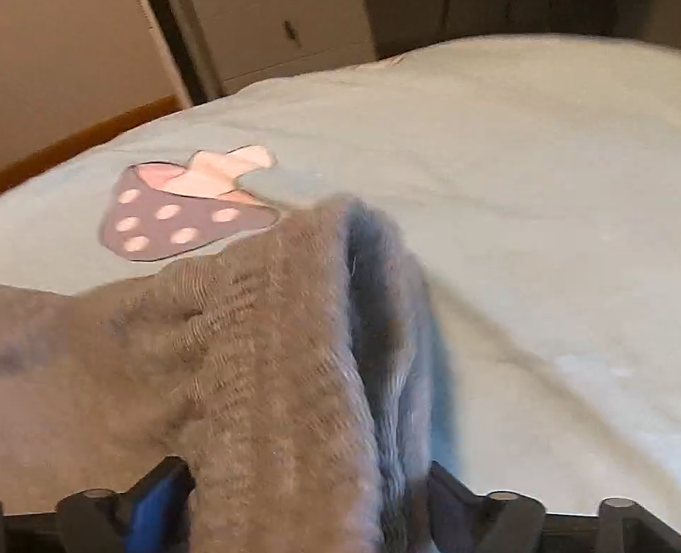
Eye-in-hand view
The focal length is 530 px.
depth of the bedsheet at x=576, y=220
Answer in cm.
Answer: 26.6
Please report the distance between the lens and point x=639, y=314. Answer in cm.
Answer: 21.6
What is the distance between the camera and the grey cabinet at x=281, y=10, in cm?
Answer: 117.9
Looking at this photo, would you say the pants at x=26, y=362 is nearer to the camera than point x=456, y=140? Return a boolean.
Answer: true
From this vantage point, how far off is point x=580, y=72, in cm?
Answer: 39.0
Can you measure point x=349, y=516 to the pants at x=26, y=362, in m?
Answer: 0.157
